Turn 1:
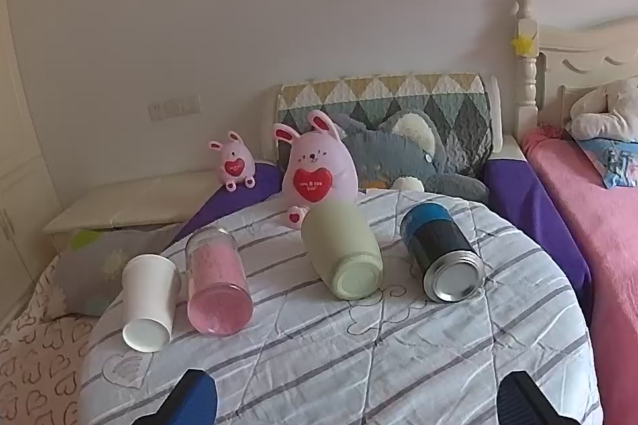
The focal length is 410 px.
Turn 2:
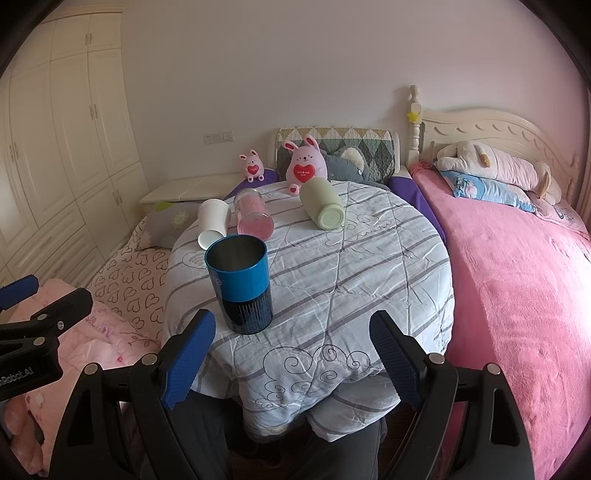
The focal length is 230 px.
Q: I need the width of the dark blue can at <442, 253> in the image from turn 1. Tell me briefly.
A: Something like 59mm.
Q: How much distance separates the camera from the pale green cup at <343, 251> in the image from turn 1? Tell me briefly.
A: 415mm, roughly.
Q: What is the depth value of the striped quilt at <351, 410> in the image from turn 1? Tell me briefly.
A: Around 318mm.
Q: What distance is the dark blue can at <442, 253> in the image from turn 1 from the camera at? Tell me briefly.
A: About 393mm.
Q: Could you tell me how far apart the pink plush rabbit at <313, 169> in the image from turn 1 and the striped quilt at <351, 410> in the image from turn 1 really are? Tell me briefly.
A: Around 365mm, point to point.
